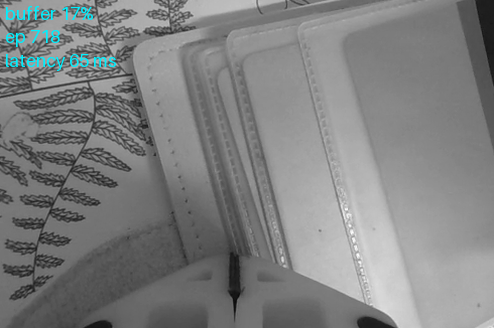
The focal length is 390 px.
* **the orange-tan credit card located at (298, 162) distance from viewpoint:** 4 in
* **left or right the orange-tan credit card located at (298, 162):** right
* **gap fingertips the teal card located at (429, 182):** 2 in
